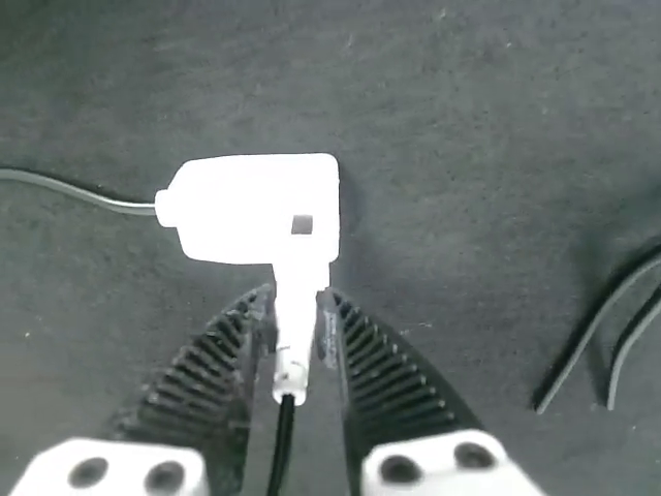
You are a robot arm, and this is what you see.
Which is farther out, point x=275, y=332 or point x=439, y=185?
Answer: point x=439, y=185
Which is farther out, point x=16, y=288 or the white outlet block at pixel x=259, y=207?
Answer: point x=16, y=288
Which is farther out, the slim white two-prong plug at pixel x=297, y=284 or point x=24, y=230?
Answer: point x=24, y=230
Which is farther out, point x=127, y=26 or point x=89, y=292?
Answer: point x=89, y=292
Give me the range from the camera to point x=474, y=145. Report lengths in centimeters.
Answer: 14.6
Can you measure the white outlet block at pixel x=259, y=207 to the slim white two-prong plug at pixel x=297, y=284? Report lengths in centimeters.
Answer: 2.5
